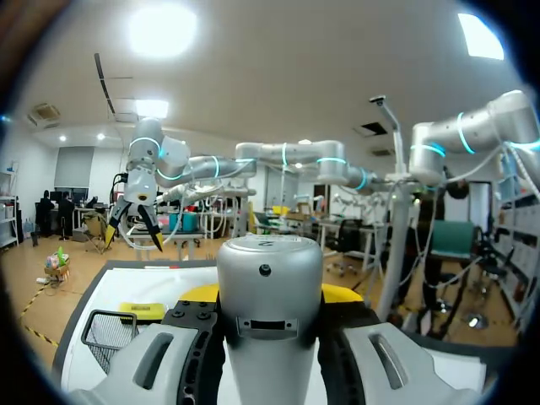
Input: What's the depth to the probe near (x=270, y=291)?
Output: Its depth is about 6.7 centimeters.
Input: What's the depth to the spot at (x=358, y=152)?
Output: Its depth is about 416.6 centimeters.
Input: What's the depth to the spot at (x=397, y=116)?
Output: Its depth is about 209.4 centimeters.
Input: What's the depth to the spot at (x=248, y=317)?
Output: Its depth is about 6.7 centimeters.
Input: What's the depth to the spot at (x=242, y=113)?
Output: Its depth is about 283.1 centimeters.
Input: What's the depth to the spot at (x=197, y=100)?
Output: Its depth is about 232.6 centimeters.
